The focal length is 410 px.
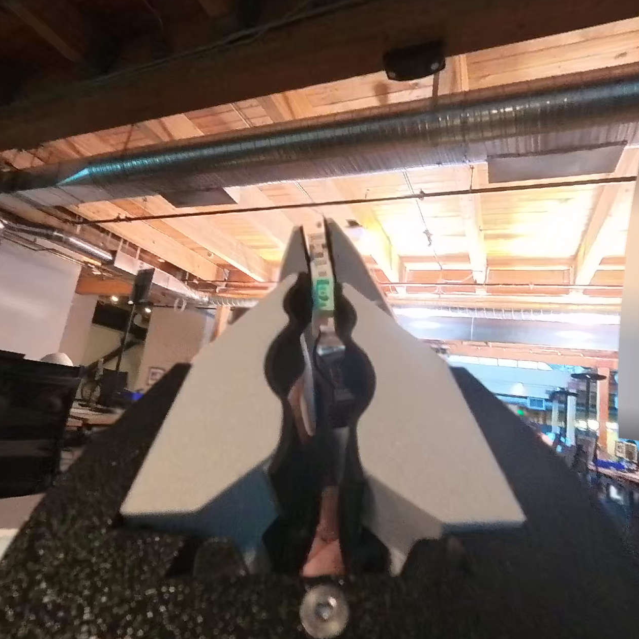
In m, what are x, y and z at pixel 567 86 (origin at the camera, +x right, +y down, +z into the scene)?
(1.235, -1.159, 2.060)

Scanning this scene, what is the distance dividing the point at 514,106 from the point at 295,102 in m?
1.692

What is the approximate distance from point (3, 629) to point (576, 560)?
0.252 ft

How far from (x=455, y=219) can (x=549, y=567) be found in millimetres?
5114

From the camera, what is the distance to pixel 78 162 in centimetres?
369.4

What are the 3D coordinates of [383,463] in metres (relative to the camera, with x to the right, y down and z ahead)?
(0.011, 0.026, 0.072)

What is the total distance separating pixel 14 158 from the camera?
442.8cm

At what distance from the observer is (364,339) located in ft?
0.340

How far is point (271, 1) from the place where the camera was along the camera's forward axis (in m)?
2.562

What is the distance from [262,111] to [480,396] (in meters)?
4.013

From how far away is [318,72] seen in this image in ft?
7.984

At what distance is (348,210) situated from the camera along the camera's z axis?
15.444 feet

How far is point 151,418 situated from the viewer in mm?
81

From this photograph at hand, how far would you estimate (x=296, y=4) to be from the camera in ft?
8.098

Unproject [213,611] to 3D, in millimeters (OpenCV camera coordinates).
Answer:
(-13, 35, 49)

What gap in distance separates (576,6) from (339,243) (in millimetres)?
2412

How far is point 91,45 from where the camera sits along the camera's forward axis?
9.927 feet

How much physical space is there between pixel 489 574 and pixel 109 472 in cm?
6.2
